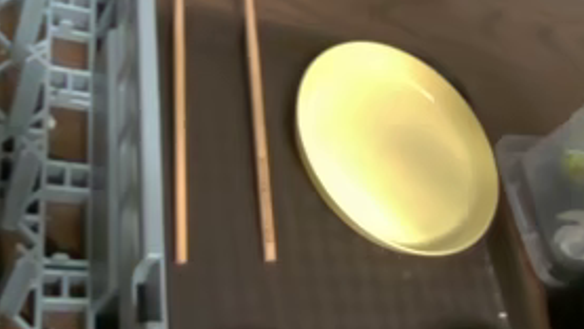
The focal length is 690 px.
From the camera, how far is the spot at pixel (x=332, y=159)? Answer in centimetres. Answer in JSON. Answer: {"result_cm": 51.3}
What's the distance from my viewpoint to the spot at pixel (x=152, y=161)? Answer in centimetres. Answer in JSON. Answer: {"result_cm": 33.0}
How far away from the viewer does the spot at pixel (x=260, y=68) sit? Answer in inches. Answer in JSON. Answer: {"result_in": 20.6}
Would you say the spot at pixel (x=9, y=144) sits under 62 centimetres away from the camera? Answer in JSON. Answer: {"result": true}
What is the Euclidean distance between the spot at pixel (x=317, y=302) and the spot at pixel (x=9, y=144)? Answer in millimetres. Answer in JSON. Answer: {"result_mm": 216}
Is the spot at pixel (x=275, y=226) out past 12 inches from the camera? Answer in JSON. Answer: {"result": true}
